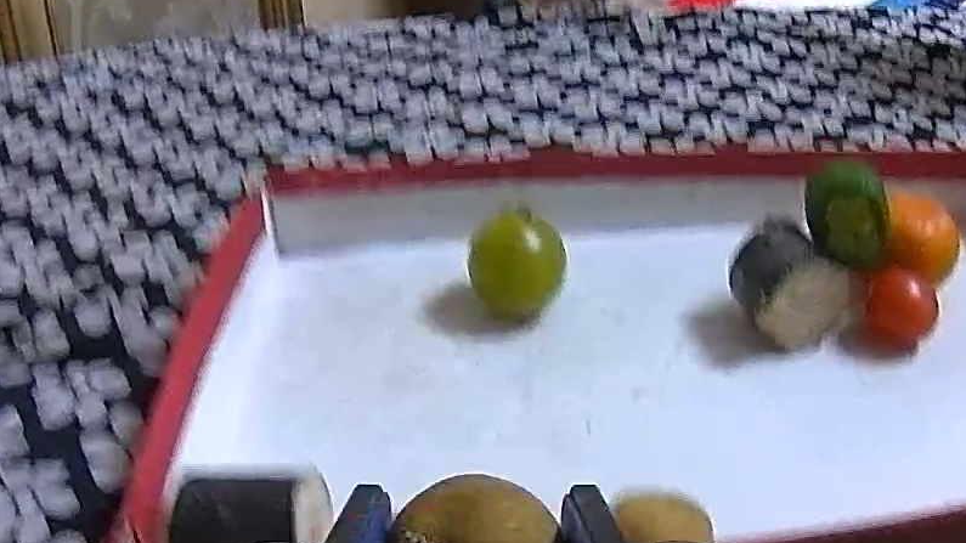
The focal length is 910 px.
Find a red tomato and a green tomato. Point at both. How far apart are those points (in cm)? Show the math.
Red tomato: pixel (900, 305), depth ≈ 28.6 cm
Green tomato: pixel (515, 262), depth ≈ 30.8 cm
Difference in the image plane ≈ 13.2 cm
Depth difference = 30.8 - 28.6 = 2.2 cm
Distance = sqrt(difference in the image plane^2 + depth difference^2) = sqrt(13.2^2 + 2.2^2) = 13.4 cm
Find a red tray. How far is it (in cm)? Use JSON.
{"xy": [193, 333], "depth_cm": 27.1}
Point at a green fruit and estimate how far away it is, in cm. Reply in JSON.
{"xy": [846, 214], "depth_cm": 28.7}
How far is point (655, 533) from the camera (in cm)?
20.5
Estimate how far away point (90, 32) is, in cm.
95.3
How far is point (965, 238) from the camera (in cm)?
35.4
